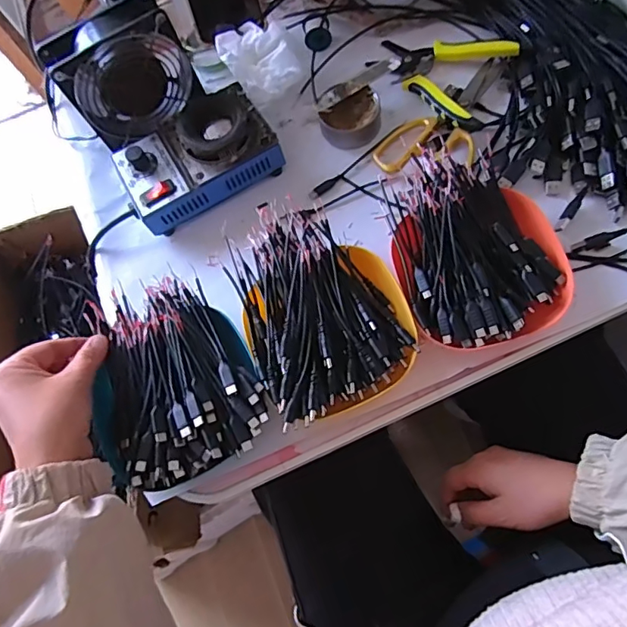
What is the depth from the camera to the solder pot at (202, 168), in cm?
51.1
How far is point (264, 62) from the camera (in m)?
0.529
